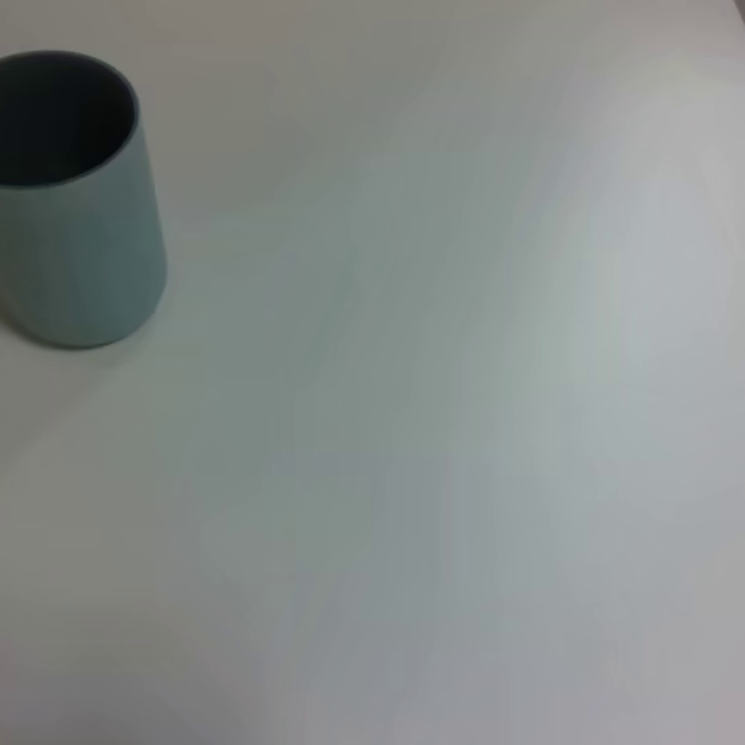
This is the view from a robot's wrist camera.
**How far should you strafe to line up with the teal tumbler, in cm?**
Left: 10 centimetres.

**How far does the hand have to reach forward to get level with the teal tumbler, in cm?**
21 centimetres.

